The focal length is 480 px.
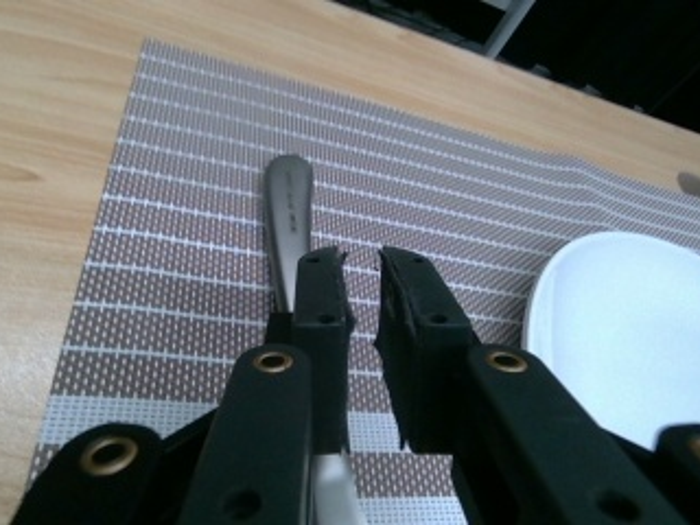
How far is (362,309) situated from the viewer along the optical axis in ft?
0.521

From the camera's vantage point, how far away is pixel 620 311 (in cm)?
20.6

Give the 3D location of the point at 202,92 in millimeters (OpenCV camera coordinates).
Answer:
(-60, -68, 187)

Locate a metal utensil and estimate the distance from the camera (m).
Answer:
(289, 215), 0.161 m

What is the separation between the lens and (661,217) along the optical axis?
28.6 cm

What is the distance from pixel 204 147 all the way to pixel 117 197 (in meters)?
0.040

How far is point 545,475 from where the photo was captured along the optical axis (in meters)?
0.051

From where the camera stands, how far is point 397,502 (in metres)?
0.127

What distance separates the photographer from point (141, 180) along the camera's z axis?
151 mm

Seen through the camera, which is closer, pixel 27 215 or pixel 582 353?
pixel 27 215

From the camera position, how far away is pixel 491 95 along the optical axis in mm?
291

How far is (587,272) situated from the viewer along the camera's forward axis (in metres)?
0.198

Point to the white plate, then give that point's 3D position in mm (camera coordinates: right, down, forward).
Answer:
(657,329), at (131, 29, 212)

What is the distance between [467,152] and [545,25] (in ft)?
6.593

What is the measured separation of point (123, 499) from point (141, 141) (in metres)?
0.140

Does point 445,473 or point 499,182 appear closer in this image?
point 445,473

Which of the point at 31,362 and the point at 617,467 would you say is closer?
the point at 617,467

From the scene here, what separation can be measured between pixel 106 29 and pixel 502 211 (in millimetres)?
188

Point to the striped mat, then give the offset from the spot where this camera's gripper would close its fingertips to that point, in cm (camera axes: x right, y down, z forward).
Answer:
(178, 285), offset (-5.1, -0.1, 2.2)

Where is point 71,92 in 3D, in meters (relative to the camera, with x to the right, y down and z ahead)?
(-0.099, -0.060, 0.160)
